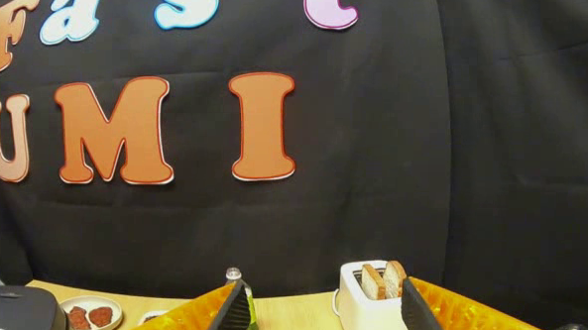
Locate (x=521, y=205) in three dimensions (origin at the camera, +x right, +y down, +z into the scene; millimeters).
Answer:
(563, 128, 645)

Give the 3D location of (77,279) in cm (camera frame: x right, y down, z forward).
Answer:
(-71.2, 43.6, 79.8)

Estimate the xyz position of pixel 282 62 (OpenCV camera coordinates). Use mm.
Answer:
(-35, -308, 811)

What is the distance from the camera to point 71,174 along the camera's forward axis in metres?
0.76

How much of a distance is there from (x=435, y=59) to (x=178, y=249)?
0.98m

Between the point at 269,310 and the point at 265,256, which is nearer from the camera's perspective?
the point at 269,310

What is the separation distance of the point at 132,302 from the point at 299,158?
0.67 metres

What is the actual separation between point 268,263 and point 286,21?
0.77 meters

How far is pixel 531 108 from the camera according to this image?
1.998 ft

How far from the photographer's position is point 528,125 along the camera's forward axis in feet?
2.05

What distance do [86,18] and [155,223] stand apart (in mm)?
715

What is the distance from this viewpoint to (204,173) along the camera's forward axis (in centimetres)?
81.9

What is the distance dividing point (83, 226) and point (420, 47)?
1.18 metres

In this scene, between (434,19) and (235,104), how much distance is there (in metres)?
0.69

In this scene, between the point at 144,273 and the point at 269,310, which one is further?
the point at 144,273

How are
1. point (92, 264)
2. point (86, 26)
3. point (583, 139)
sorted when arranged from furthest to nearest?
1. point (92, 264)
2. point (86, 26)
3. point (583, 139)

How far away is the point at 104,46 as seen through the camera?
2.374 feet

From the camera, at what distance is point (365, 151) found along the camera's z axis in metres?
0.86

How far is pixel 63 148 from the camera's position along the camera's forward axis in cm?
74.5

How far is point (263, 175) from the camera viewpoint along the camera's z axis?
0.84 meters

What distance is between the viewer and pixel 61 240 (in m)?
0.78

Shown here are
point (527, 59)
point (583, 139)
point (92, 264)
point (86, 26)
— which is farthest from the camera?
point (92, 264)
